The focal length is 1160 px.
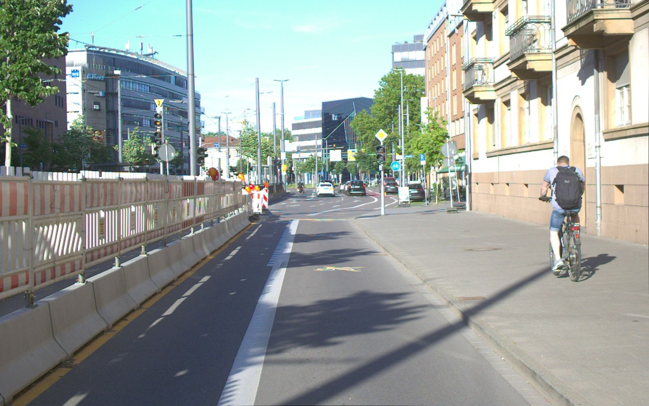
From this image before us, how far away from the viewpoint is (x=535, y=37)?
36.8 metres

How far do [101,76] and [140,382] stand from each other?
1521 inches

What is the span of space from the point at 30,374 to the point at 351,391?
7.75 ft

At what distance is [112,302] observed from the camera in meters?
12.2

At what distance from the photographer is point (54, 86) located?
1992 centimetres

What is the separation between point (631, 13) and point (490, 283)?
9086mm

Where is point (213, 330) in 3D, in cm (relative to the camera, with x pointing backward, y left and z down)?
(-1202, 113, 136)

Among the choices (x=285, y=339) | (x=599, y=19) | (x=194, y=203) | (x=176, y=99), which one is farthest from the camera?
(x=176, y=99)

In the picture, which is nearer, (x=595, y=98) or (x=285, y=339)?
(x=285, y=339)

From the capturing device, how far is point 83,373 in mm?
9356

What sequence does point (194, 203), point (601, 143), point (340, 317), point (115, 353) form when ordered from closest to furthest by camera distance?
point (115, 353)
point (340, 317)
point (194, 203)
point (601, 143)

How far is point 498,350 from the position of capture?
10782 millimetres

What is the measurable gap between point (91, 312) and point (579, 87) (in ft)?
68.4

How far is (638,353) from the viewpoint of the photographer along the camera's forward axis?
9.68 m

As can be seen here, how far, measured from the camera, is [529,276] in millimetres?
17233

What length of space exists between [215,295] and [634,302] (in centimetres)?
553

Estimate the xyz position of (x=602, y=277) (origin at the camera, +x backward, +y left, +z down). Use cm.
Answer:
(-1649, -399, 111)

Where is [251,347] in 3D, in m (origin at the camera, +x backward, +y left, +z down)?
(-10.86, 0.66, 1.39)

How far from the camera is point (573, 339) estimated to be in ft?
34.9

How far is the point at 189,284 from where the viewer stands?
56.9ft

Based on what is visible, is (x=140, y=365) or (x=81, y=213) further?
(x=81, y=213)

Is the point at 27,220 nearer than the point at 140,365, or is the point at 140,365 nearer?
the point at 27,220

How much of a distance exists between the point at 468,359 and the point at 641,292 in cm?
475
